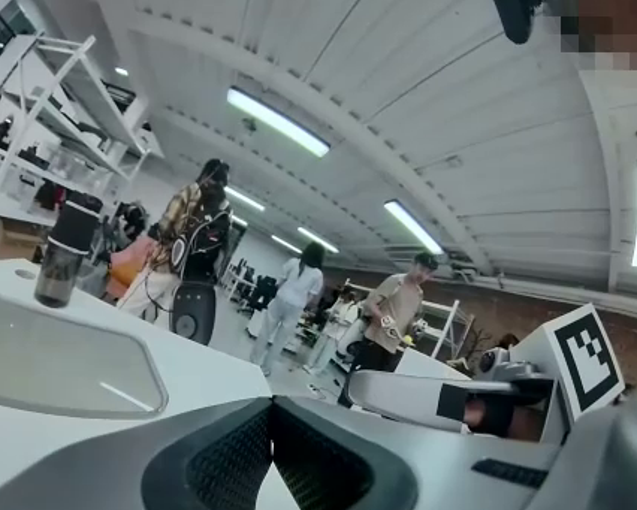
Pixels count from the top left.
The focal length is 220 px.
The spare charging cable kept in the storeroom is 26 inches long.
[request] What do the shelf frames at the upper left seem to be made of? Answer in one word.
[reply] Metal
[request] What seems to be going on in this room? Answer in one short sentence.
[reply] Several people are standing around a workspace, and at least one seems to be handling a device.
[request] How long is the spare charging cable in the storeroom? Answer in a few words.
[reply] 26 inches long
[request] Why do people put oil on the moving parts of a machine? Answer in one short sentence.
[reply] Oil reduces friction and wear between the parts as they move.
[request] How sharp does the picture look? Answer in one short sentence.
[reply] The picture is rather soft, and the people in the background lack fine detail.
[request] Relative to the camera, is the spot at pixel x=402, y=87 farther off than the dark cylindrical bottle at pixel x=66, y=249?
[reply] yes
